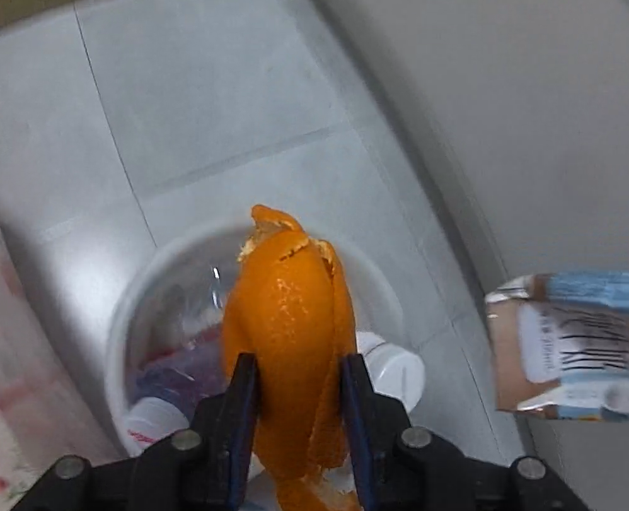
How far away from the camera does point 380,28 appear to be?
0.423 metres

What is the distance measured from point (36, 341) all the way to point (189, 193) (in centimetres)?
21.2

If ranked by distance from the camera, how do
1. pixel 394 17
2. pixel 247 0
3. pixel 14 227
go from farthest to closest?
pixel 247 0, pixel 394 17, pixel 14 227

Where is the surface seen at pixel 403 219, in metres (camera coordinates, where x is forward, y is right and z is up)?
(0.486, 0.113, 0.047)

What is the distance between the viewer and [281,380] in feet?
0.350

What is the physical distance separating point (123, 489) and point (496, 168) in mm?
424

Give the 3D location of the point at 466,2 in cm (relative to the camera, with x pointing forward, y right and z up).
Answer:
(31.3, 15.7, 25.8)

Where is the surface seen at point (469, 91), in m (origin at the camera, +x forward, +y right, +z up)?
(0.368, 0.168, 0.176)

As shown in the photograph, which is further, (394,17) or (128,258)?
(394,17)

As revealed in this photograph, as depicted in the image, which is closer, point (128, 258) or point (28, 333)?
point (28, 333)

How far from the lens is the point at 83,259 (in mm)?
325

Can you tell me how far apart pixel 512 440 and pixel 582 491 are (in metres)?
0.154

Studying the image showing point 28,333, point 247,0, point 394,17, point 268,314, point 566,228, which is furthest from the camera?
point 247,0

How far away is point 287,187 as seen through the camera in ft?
1.409

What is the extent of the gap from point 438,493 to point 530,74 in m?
0.371

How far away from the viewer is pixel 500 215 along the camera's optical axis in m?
0.405

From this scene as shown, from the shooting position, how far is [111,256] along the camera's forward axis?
0.337m

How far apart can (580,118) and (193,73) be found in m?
0.416

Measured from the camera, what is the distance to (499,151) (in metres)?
0.370

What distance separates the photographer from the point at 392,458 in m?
0.073

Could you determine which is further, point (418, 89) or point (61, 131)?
point (418, 89)

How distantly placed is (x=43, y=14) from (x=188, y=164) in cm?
31.5

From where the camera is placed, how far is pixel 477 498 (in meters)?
0.061
